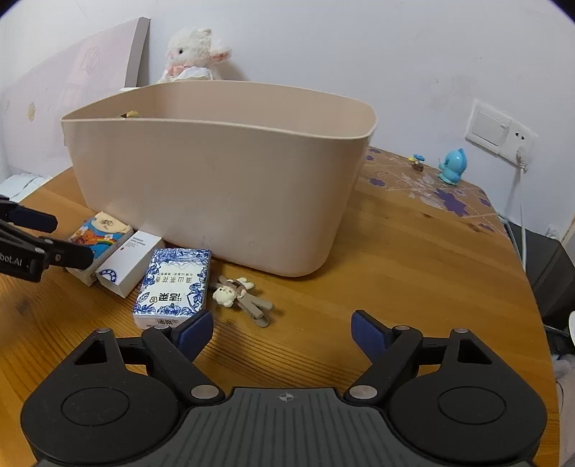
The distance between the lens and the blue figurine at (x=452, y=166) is 408 mm.
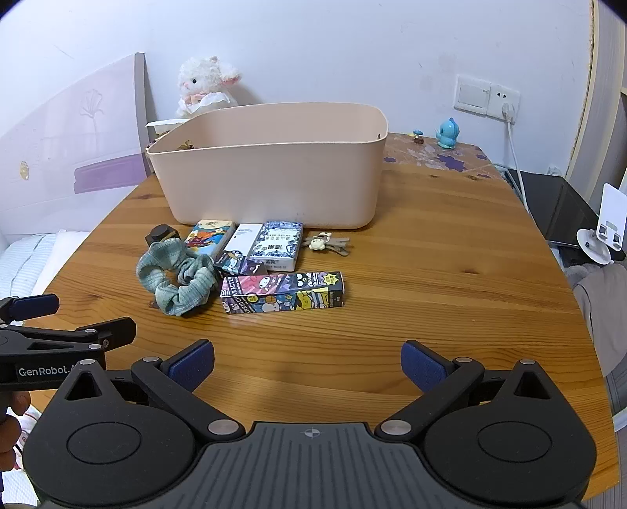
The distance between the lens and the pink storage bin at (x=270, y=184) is 307 mm.
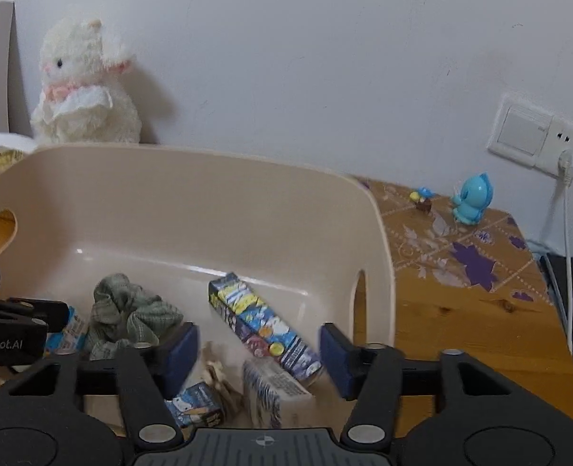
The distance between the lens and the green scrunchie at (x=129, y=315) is 240 mm.
